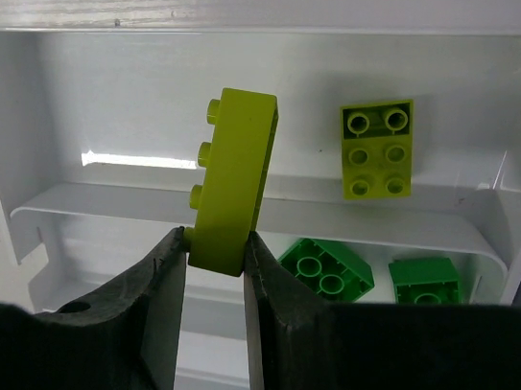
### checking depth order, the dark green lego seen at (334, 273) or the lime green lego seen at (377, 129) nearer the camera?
The lime green lego is closer.

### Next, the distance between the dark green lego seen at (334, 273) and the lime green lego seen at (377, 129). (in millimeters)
Approximately 79 millimeters.

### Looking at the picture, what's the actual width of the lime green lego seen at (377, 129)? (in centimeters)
I'd estimate 3.0 centimeters.

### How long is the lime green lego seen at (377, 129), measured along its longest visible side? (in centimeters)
It measures roughly 4.4 centimeters.

